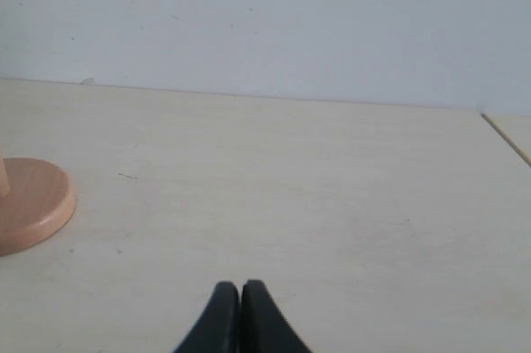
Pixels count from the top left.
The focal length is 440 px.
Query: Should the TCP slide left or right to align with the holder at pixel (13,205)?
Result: The holder at pixel (13,205)? left.
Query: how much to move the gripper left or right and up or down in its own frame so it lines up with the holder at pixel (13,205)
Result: It's 7.8in to the left and 2.8in down in the gripper's frame.
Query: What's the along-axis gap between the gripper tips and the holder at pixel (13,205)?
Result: Around 10.3in to go.
